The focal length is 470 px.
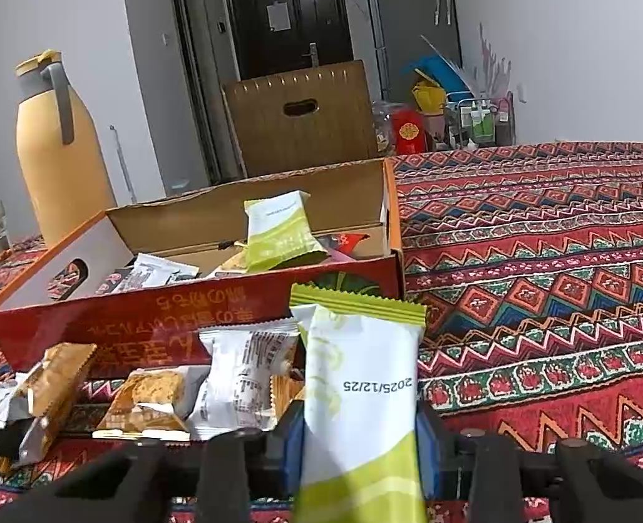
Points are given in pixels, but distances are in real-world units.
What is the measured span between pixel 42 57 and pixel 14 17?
9.266 ft

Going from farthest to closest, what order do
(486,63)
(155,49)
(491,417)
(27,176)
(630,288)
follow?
(155,49) → (486,63) → (27,176) → (630,288) → (491,417)

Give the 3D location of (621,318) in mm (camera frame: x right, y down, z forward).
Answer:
(199, 35, 262)

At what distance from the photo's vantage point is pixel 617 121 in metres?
1.00

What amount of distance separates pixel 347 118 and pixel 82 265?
946 millimetres

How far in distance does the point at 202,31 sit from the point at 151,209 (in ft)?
12.85

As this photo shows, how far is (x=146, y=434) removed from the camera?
22.8 cm

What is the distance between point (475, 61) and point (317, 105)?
165.5 centimetres

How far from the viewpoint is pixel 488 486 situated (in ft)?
0.23

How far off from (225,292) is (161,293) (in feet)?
0.14

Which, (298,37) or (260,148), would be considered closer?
(260,148)

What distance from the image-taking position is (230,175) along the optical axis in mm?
4240

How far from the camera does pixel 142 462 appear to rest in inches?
3.15

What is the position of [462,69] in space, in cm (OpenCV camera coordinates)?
(89.6, -127.3, 277.5)

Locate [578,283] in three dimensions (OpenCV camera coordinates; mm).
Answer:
(190, 14, 310)

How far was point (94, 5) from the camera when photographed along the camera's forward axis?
2.36 meters

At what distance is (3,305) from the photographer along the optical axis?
32.3cm

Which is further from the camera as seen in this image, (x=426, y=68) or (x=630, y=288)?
(x=426, y=68)

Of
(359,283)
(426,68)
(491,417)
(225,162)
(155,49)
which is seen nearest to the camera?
(491,417)

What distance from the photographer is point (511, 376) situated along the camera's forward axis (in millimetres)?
239

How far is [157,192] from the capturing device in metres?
2.88

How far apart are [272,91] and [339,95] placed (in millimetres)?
185

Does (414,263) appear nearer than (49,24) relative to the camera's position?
Yes
